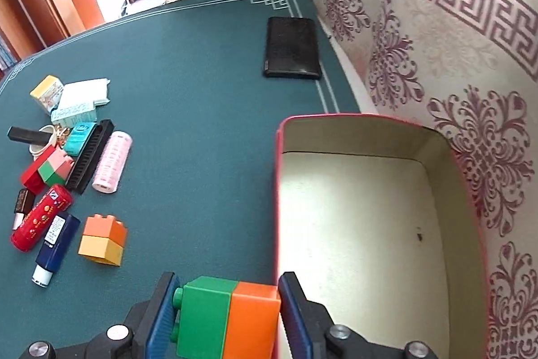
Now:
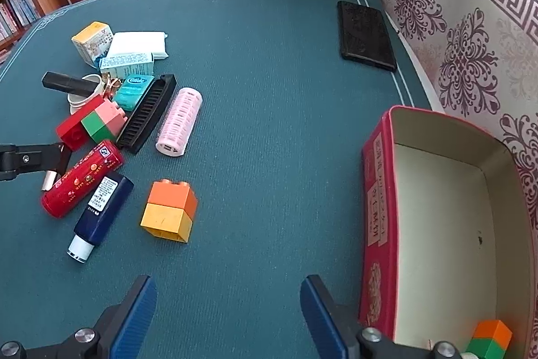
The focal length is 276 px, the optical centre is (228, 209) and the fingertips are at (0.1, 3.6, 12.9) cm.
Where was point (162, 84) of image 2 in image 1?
[100, 130]
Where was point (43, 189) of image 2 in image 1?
[13, 229]
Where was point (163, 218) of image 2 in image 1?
[94, 247]
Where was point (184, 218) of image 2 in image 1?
[111, 246]
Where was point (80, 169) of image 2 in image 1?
[37, 210]
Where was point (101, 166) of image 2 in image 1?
[52, 206]
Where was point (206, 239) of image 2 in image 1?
[135, 262]
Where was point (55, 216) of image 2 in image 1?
[22, 250]
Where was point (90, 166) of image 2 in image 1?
[44, 207]
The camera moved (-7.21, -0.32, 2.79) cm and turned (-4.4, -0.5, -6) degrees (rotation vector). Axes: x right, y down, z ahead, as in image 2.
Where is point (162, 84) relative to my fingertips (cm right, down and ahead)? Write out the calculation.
Match in image 1: (100, 130)
Lens distortion: too large to triangulate
Depth ≈ 28.2 cm
Right of the camera ≈ -7.4 cm
Down from the camera ≈ -14.0 cm
From the fingertips = (right, down, depth) − fingertips = (-7.4, -14.0, 28.2) − (0.1, 3.6, 12.9) = (-7.5, -17.6, 15.3) cm
Would the fingertips close on that exact spot? no
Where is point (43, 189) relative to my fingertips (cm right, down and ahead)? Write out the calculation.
Match in image 1: (13, 229)
Lens distortion: too large to triangulate
Depth ≈ 24.3 cm
Right of the camera ≈ -19.5 cm
Down from the camera ≈ -2.1 cm
From the fingertips = (right, down, depth) − fingertips = (-19.5, -2.1, 24.3) − (0.1, 3.6, 12.9) = (-19.6, -5.7, 11.4) cm
Would the fingertips close on that exact spot? no
